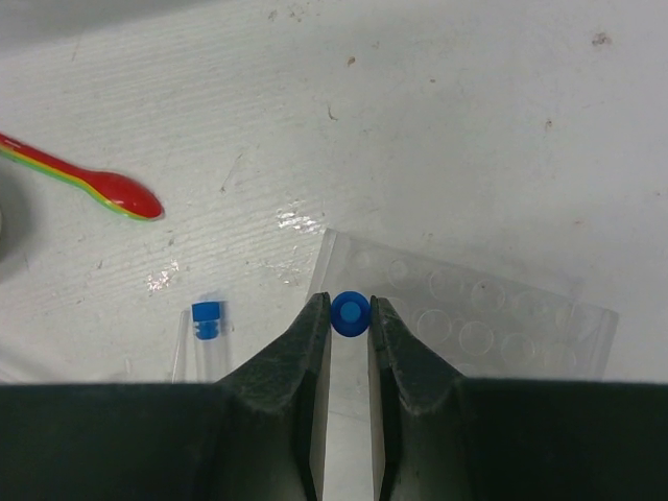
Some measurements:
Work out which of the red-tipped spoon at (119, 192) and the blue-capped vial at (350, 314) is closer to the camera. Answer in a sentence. Measured from the camera, the closer of the red-tipped spoon at (119, 192) and the blue-capped vial at (350, 314) is the blue-capped vial.
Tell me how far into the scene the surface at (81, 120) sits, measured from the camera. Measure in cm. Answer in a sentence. Measured from the camera, the surface at (81, 120) is 22.9 cm away.
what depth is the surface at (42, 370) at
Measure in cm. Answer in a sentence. From where the picture was taken, the surface at (42, 370) is about 22.6 cm away.
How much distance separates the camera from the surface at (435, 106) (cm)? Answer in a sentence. Looking through the camera, the surface at (435, 106) is about 22.6 cm away.
